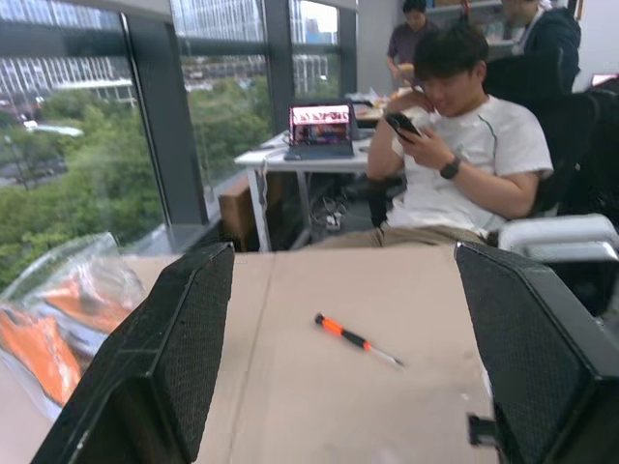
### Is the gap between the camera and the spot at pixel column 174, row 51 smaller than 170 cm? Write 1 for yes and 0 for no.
1

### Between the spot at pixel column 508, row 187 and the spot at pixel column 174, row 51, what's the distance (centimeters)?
118.5 cm

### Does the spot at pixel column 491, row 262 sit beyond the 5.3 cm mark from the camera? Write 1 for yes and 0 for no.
1

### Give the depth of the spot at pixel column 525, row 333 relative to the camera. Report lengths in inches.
2.8 in

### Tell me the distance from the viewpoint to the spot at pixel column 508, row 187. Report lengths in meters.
1.004 m

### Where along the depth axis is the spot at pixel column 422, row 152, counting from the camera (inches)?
39.7 in

